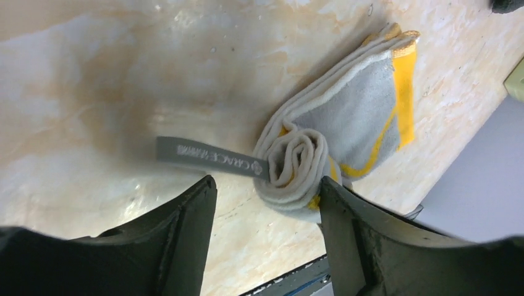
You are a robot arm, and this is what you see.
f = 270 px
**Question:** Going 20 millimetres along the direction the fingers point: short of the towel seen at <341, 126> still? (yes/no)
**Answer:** yes

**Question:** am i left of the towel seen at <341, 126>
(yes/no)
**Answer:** yes

